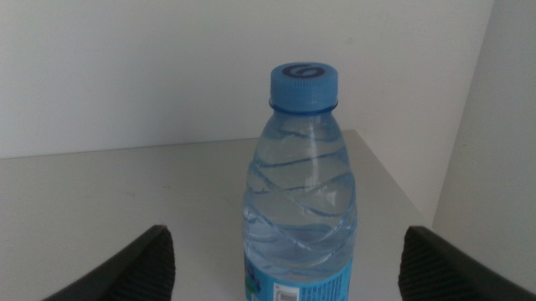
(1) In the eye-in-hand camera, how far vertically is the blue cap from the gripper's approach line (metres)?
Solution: up 0.041 meters
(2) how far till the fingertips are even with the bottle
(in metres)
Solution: 0.072 meters
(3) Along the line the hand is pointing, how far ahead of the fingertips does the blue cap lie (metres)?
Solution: 0.069 meters
